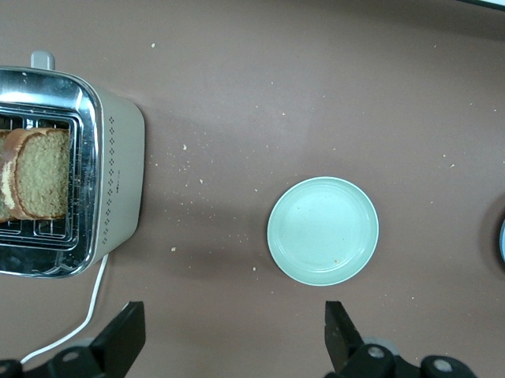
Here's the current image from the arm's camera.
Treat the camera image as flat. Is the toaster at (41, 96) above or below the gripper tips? In the camera image, the toaster at (41, 96) is above the gripper tips.
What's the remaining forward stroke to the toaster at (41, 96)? Along where the gripper points, the separation between its tips and the toaster is 191 millimeters.
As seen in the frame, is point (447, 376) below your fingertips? Yes.
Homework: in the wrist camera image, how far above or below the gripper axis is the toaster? Measured in the wrist cam image, the toaster's vertical distance from the end effector's aim line is 154 millimeters up.
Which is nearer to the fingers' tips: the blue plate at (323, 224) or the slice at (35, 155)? The hand is nearer to either the blue plate at (323, 224) or the slice at (35, 155), and that one is the slice.
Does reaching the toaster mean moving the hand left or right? Relative to the gripper, the toaster is on the left.
